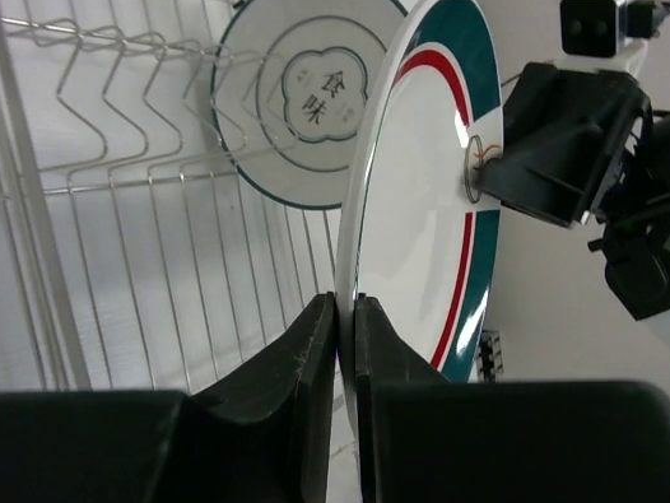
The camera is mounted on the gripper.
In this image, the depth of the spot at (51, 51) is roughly 359mm.
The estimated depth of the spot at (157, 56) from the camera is 425mm.
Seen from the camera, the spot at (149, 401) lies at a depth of 37mm.
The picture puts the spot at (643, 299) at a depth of 377mm.
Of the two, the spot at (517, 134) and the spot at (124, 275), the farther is the spot at (124, 275).
